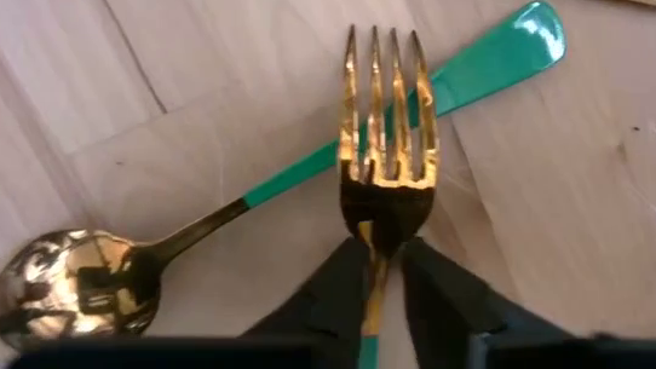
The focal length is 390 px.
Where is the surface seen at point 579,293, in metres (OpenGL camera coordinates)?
(0.079, -0.034, -0.118)

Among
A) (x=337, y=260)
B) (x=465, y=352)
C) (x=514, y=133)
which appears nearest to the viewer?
(x=465, y=352)

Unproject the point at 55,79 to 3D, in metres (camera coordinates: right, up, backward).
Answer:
(-0.065, 0.025, -0.096)

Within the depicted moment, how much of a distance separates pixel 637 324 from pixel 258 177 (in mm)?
129

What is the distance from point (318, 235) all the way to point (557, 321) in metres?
0.08

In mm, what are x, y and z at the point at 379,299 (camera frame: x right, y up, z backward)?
(13, -29, -97)

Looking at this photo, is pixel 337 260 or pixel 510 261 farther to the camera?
pixel 510 261

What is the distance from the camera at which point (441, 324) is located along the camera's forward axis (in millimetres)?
71

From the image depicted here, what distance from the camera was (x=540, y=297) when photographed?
0.383 feet

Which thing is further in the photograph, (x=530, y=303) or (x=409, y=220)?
(x=530, y=303)

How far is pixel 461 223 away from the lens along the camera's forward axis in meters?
0.11

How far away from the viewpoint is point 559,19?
0.10 m

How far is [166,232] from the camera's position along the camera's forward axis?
0.342 feet

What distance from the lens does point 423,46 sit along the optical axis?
101 mm

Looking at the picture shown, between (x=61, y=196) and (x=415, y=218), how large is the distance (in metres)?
0.09

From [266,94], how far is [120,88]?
35 mm

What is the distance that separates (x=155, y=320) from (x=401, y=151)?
0.260 feet

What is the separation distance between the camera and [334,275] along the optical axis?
76mm

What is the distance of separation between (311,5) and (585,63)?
7.7 cm

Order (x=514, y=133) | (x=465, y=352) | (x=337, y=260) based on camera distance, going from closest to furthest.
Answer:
(x=465, y=352), (x=337, y=260), (x=514, y=133)

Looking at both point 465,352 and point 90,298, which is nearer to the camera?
point 465,352

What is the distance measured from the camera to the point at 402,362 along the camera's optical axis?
0.12 meters

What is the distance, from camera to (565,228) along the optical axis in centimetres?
11.4
